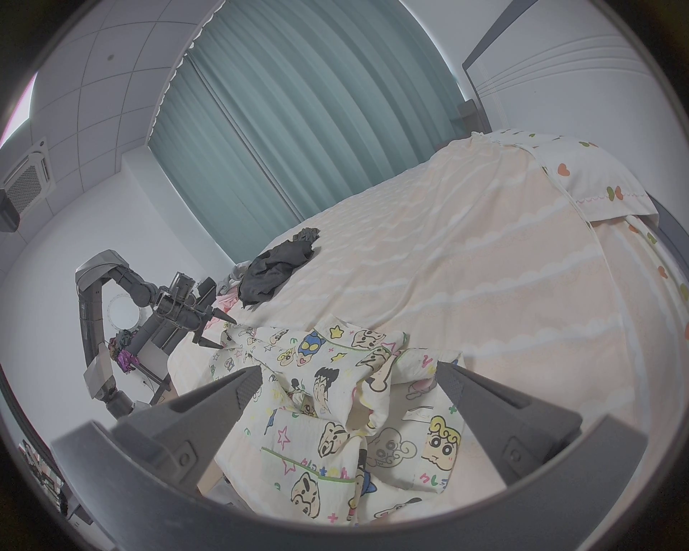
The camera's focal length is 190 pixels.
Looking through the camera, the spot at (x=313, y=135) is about 1.30m away.
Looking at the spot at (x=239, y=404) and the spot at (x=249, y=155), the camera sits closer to the spot at (x=239, y=404).
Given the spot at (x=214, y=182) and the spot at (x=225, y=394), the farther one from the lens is the spot at (x=214, y=182).
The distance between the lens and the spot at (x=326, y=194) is 1.65m.
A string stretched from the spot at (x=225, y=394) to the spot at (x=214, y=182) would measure 2.61m.
